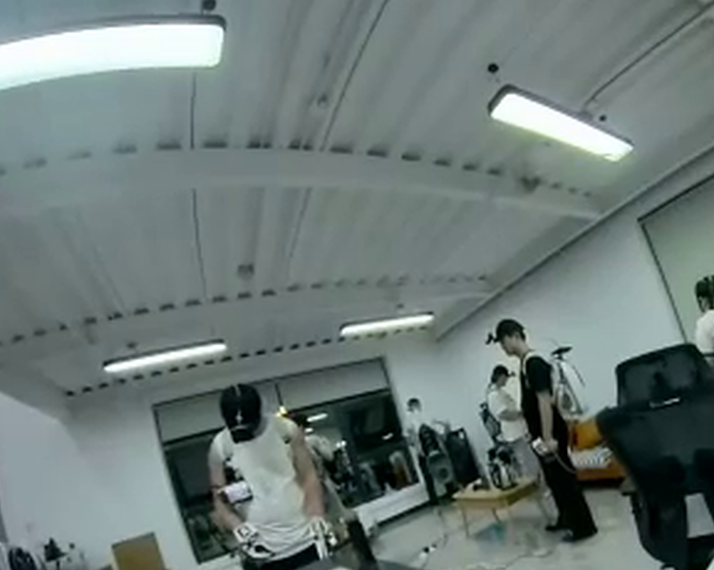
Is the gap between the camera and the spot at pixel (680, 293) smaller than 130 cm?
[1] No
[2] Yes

[1] No

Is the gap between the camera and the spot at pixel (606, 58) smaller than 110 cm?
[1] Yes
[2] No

[2] No

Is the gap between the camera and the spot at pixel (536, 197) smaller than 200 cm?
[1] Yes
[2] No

[2] No

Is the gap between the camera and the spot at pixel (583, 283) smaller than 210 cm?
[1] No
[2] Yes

[1] No

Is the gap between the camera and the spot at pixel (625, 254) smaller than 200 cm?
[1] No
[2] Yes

[1] No

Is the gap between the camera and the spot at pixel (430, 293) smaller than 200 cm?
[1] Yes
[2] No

[2] No

